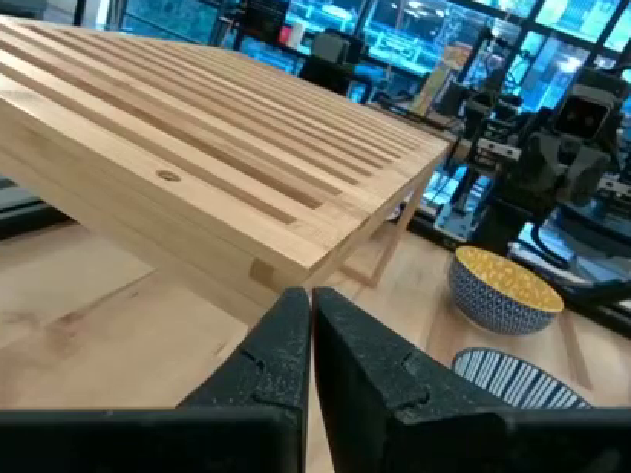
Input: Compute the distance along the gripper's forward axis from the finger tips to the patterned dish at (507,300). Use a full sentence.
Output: Ignoring sideways offset, the patterned dish at (507,300) is ahead of the fingertips along the approach axis by 13.3 inches.
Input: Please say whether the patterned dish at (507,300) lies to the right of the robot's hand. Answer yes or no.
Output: Yes
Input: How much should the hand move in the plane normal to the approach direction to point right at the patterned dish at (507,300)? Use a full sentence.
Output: To center the patterned dish at (507,300) on the tool axis, the gripper moves 9.0 inches to the right and 7.2 inches down.
